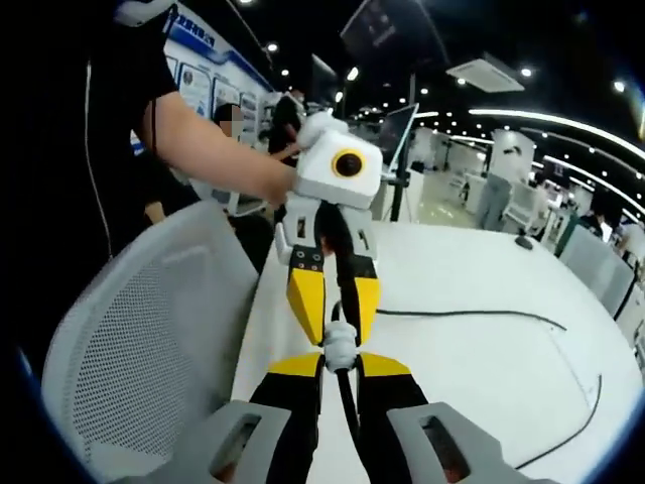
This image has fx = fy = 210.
Comparing the gland at (340, 345) and the spot at pixel (232, 282), the smaller distance from the camera belongs to the gland at (340, 345).
The spot at pixel (273, 350) appears at a camera distance of 24.7 cm.
The depth of the spot at pixel (449, 168) is 464.8 cm.
The distance from the gland at (340, 345) to the spot at pixel (232, 282) is 25.6 cm.
Of the spot at pixel (301, 188) and the spot at pixel (465, 189), the lower depth value goes to the spot at pixel (301, 188).
A string stretched from the spot at pixel (273, 350) to the spot at pixel (301, 188) would measure 20.1 cm.
Of the spot at pixel (437, 136) and the spot at pixel (312, 271), the one sitting further away is the spot at pixel (437, 136).
The Euclidean distance from the spot at pixel (449, 168) to the spot at pixel (437, 136) measures 102.8 cm.
